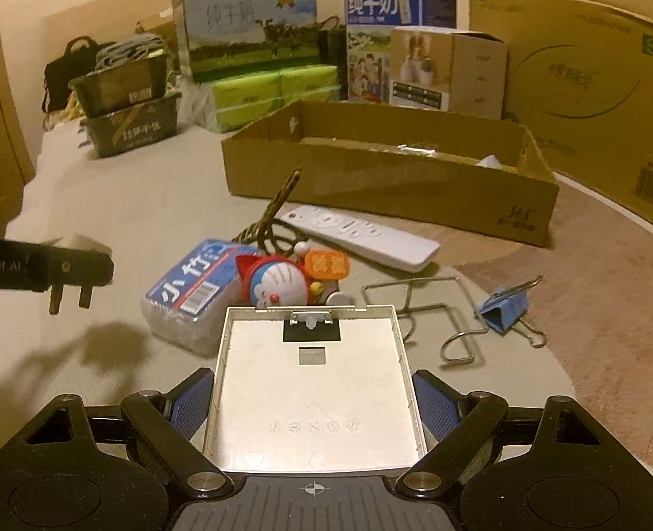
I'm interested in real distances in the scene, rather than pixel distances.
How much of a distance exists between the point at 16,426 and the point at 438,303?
30.9 centimetres

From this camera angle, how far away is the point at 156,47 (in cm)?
105.1

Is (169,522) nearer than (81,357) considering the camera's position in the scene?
Yes

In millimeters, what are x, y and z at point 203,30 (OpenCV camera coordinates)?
(-217, -430, 546)

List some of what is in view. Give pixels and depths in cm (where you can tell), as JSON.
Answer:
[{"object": "tissue pack", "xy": [191, 290], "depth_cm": 22.1}, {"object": "blue clip", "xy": [502, 313], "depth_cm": 22.9}, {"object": "striped hair clip", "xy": [276, 212]}, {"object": "wire hook", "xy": [458, 360]}, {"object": "cat toy", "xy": [277, 281], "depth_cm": 21.6}, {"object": "cardboard box", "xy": [383, 177], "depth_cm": 32.7}]

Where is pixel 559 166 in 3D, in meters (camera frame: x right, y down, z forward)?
(0.353, -0.154, 0.465)

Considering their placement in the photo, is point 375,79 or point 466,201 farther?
point 375,79

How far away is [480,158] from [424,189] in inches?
8.73

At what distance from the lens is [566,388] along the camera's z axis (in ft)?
0.615

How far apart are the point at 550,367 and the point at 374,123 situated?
0.411 m

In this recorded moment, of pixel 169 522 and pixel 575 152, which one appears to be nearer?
pixel 169 522

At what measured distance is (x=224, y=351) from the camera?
14.8 centimetres

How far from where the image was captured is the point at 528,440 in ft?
0.255

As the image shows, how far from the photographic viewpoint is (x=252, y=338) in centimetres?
15.7

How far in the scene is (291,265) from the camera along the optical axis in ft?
0.747

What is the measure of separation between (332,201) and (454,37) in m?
0.288

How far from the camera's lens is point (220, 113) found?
1.930ft

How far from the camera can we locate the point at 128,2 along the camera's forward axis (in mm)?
1157
